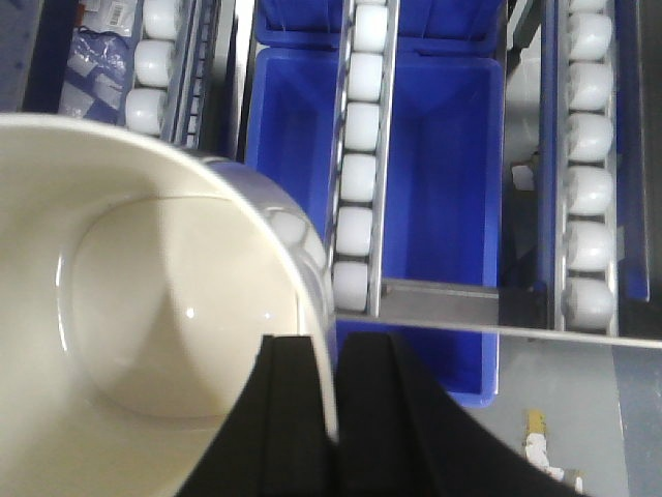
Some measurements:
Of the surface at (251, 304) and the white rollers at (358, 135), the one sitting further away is the white rollers at (358, 135).
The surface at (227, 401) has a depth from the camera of 17.8 centimetres.
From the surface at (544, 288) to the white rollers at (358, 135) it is 15.5 centimetres.
